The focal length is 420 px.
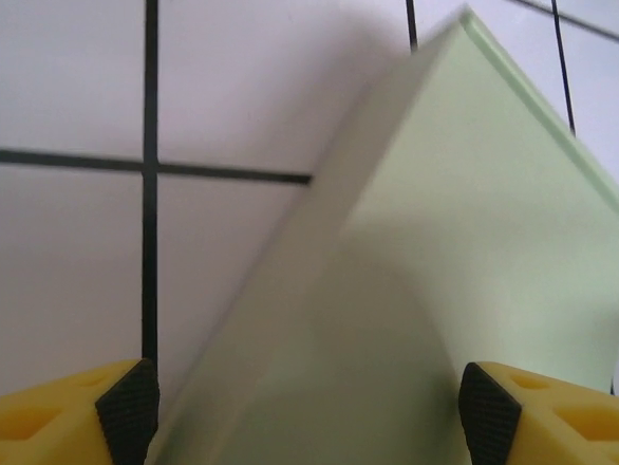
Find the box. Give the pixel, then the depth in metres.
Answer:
(443, 238), 0.113 metres

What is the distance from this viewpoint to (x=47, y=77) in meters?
0.105

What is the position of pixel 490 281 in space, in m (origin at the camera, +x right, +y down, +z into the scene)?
(0.051, 0.014, 0.118)

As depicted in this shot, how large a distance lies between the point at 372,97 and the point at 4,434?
13.2 centimetres

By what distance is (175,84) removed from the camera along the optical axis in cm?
12.1

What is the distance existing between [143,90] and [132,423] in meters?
0.086

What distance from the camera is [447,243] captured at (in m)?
0.113

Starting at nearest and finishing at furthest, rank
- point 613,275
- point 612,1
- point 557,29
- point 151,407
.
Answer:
point 151,407 < point 613,275 < point 557,29 < point 612,1

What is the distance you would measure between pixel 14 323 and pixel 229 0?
11.1cm

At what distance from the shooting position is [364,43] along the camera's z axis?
155mm

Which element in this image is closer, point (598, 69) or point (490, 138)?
point (490, 138)

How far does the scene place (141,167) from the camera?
113 millimetres

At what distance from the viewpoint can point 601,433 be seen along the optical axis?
0.234 feet

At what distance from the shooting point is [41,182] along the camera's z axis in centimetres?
10.2

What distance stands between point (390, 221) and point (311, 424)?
0.050m

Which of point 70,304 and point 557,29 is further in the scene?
point 557,29

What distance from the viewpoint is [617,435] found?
68 mm

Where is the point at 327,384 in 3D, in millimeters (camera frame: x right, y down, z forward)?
(4, 33, 91)
